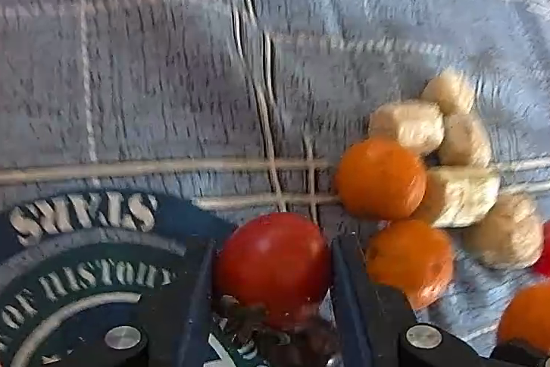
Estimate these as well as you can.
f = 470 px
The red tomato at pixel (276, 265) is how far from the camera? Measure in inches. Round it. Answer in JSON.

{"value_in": 4}

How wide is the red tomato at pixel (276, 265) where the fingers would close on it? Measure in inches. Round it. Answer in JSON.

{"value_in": 1}

